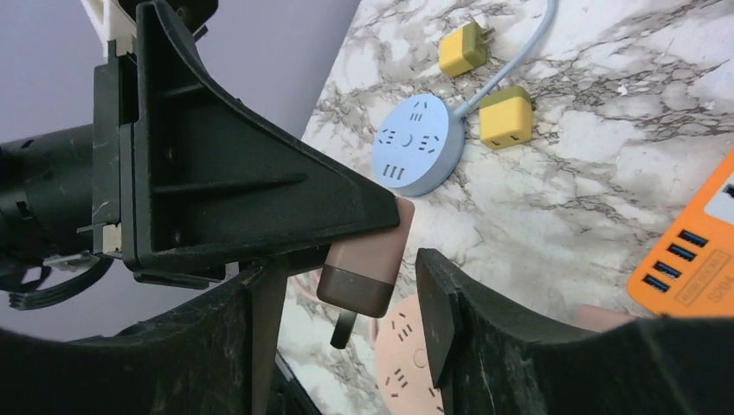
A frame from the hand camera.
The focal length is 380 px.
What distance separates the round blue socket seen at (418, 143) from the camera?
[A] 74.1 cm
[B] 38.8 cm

B

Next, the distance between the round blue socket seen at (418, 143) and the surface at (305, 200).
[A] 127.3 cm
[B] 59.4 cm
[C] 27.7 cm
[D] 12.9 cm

C

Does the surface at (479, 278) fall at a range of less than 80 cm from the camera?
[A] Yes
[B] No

A

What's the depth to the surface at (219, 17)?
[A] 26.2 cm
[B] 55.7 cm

B

